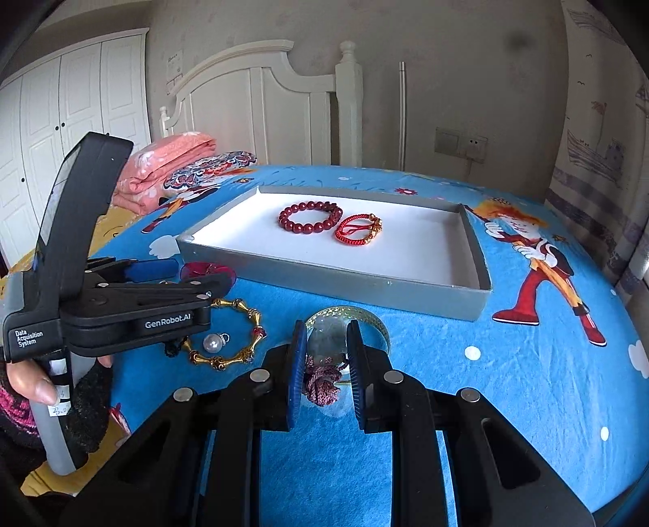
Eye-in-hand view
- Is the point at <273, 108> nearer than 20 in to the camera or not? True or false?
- False
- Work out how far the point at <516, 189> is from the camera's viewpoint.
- Around 62.1 cm.
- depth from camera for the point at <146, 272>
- 18.1 cm from the camera.
